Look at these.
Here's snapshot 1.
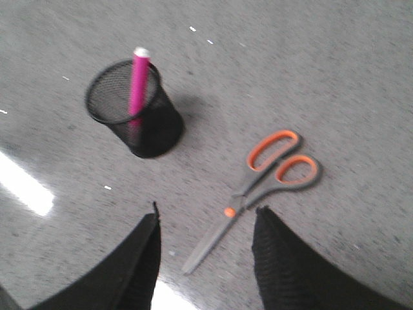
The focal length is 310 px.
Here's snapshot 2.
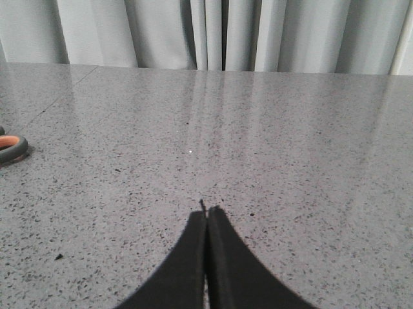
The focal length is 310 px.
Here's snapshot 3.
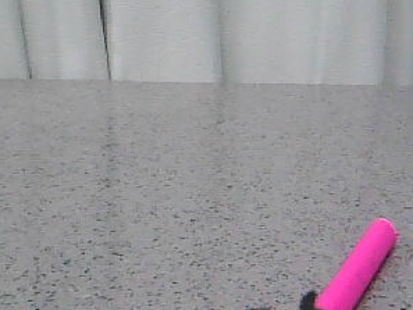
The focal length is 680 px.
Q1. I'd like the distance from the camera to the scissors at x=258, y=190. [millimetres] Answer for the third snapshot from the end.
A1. Roughly 345 mm from the viewpoint.

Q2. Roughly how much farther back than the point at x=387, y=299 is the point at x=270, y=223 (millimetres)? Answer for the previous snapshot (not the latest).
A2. 52 mm behind.

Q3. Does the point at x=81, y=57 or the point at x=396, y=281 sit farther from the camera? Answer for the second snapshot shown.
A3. The point at x=81, y=57.

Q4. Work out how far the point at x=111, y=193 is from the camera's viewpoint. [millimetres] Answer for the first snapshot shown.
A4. Around 403 mm.

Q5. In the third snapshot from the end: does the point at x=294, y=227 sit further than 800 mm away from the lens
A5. no

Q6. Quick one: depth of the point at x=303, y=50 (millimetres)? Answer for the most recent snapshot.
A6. The depth is 665 mm.

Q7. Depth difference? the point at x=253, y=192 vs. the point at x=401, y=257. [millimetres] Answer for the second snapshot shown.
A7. Something like 56 mm.

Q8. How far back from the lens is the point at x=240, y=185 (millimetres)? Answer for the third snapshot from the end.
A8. I'd estimate 355 mm.

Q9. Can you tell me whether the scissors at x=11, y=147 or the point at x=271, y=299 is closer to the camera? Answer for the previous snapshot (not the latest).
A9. The point at x=271, y=299 is the nearer one.

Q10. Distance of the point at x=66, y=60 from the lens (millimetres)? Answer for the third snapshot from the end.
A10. 552 mm or so.

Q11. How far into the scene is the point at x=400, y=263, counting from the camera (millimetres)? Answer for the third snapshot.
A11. It's roughly 333 mm from the lens.

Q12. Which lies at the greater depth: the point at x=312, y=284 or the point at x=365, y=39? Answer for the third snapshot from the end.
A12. That would be the point at x=365, y=39.

